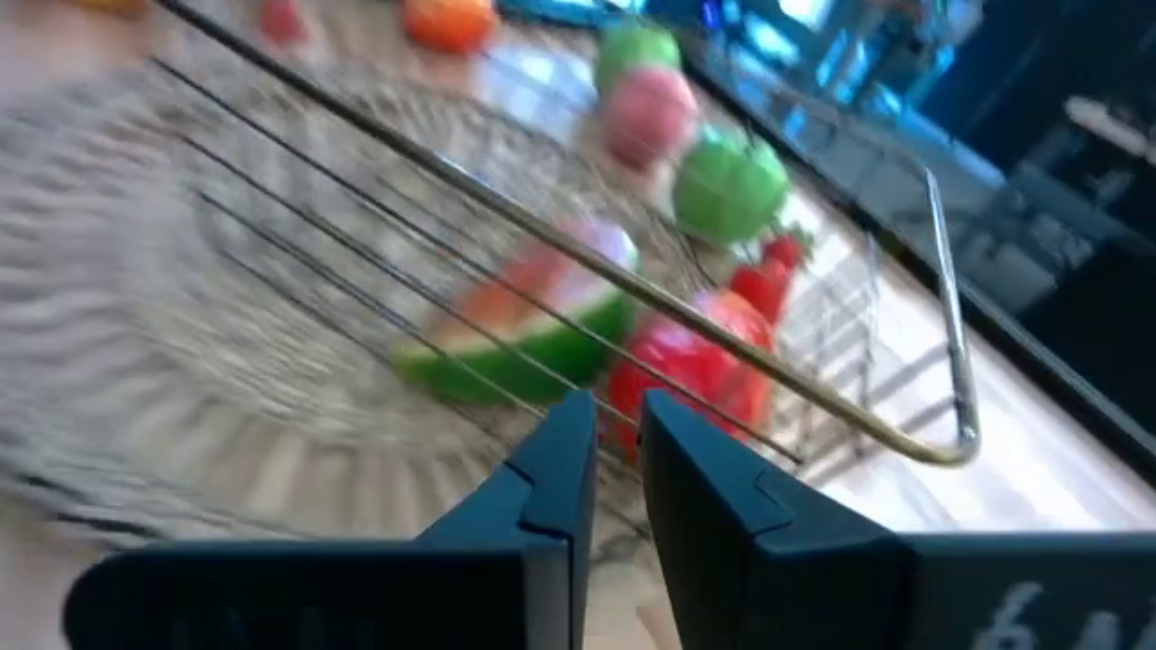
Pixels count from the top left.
Q1. Express, in the camera's frame, the shift needed to bring the green apple located at column 732, row 181 to the location of the watermelon slice located at column 607, row 318: left/right, up/down, forward/back. A rough figure will do.
A1. Left by 0.09m, then down by 0.09m, then back by 0.12m.

Q2. Is the green apple located at column 732, row 181 more than 0.11m wide? Answer yes or no.
A2. No.

